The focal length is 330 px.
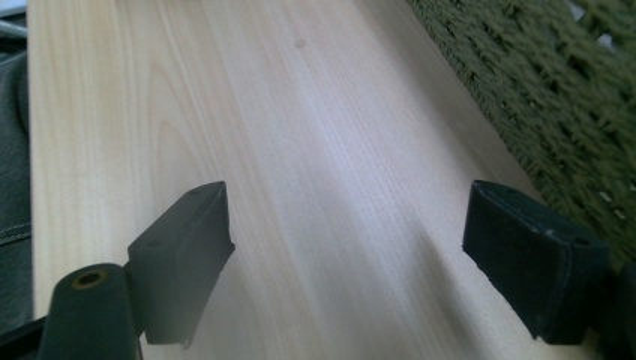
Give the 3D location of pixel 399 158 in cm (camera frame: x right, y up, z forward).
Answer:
(3.7, 0.9, 14.5)

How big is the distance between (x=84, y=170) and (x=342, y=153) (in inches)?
4.96

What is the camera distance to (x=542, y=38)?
0.343 feet

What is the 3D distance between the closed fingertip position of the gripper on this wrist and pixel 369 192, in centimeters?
3.1

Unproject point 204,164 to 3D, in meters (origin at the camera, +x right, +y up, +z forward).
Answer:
(-0.053, 0.007, 0.154)

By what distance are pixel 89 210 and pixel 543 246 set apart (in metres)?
0.17

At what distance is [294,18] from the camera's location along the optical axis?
18.3cm

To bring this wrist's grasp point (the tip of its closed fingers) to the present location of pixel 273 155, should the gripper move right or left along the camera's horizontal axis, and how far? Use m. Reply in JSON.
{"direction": "left", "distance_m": 0.029}

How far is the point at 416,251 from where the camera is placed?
129 mm

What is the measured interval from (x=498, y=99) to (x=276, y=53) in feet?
0.36

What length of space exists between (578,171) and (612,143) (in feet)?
0.06

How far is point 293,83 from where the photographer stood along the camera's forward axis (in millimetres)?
167

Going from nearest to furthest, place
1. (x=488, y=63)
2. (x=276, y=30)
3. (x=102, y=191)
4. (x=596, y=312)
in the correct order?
(x=596, y=312)
(x=488, y=63)
(x=102, y=191)
(x=276, y=30)

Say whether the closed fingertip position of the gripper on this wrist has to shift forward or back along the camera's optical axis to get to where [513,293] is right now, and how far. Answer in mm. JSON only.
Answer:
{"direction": "back", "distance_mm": 36}

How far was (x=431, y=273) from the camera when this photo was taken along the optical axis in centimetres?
12.6

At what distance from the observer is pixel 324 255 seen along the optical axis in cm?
13.2

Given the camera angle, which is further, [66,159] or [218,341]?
[66,159]

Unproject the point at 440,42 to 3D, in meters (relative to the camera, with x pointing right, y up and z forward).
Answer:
(0.060, 0.067, 0.159)

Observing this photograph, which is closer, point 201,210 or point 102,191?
point 201,210

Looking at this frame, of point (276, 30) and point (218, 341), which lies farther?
point (276, 30)

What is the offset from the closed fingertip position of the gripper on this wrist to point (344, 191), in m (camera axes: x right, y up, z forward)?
(0.003, 0.001, 0.030)

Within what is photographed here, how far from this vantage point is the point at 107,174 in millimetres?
156

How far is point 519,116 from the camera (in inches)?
4.95

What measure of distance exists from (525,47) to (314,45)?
0.10 m

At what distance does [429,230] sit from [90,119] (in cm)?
17.7

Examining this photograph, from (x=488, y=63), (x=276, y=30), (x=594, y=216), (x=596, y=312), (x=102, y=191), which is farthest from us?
(x=276, y=30)

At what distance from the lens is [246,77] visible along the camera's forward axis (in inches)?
6.73
